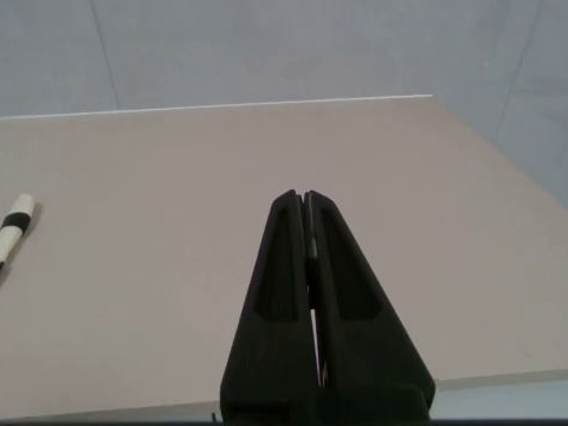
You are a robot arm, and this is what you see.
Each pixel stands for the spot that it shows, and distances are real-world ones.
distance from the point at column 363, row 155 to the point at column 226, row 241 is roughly 267 millimetres
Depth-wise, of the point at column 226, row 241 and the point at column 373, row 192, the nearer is the point at column 226, row 241.
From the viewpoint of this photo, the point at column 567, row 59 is 782 millimetres away.
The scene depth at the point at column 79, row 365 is 308 millimetres.
